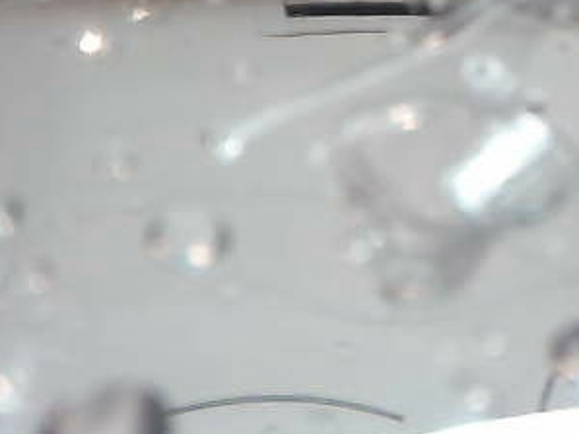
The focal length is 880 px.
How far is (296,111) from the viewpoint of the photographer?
371 mm

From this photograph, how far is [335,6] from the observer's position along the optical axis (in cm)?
44.2

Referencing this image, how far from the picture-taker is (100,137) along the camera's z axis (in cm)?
35.7

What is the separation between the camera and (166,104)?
0.375m

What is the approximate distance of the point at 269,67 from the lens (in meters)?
0.396

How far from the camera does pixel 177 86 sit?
1.264ft

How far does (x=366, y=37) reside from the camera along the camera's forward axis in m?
0.419

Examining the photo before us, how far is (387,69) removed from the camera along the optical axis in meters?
0.398

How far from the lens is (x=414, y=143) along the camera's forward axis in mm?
359
